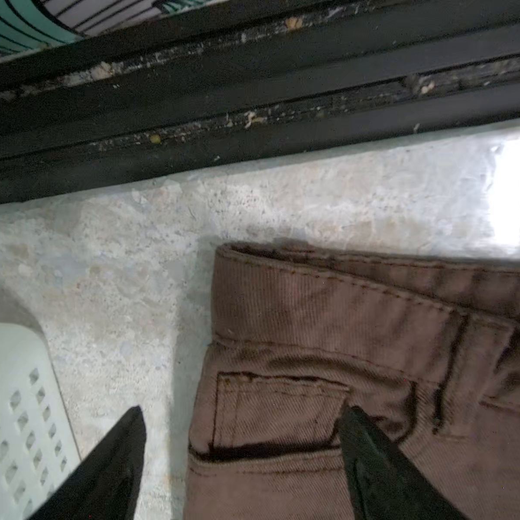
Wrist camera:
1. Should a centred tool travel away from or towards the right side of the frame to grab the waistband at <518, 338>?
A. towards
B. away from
A
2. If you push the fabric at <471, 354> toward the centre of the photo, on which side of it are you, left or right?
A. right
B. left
A
